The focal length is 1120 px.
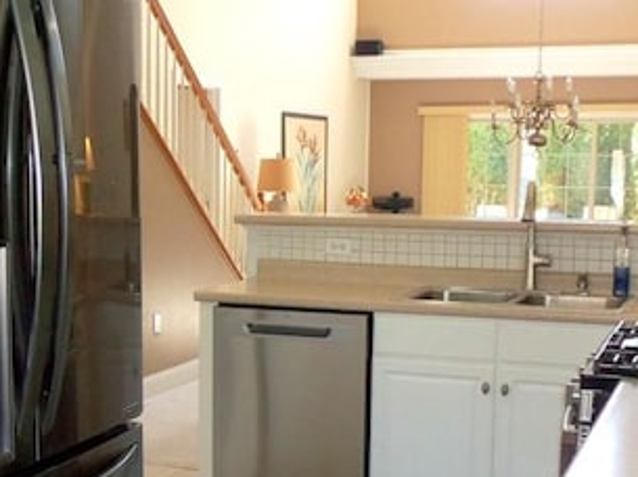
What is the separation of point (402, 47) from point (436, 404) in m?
8.67

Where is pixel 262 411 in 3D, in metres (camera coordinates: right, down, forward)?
(-0.20, 0.61, 3.94)

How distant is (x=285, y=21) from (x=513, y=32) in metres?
2.71

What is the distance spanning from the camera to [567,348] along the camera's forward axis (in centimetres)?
358

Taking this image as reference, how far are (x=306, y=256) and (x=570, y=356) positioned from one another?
1324 millimetres

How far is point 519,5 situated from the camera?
11.6 meters

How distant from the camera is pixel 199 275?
6.95 meters

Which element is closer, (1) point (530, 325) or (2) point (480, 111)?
(1) point (530, 325)

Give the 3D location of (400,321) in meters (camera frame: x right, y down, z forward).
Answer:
(0.27, 0.28, 3.77)

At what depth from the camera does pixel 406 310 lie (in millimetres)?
3742

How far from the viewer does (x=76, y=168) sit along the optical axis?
1.95 m

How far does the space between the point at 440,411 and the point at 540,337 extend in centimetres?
42

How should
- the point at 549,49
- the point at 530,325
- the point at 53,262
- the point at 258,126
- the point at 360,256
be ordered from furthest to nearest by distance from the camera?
the point at 549,49
the point at 258,126
the point at 360,256
the point at 530,325
the point at 53,262

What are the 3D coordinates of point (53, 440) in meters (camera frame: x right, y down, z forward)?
(-0.45, 0.34, 1.88)

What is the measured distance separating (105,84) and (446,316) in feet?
6.31

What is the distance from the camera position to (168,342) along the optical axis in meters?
6.52

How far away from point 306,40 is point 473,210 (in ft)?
8.91

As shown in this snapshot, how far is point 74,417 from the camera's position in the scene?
194cm

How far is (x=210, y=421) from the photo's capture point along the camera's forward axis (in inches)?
158

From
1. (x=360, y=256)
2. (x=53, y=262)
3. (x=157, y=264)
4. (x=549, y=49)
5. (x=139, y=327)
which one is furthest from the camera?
(x=549, y=49)

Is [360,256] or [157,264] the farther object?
[157,264]

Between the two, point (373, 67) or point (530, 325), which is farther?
point (373, 67)

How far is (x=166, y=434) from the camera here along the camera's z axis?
5.48m
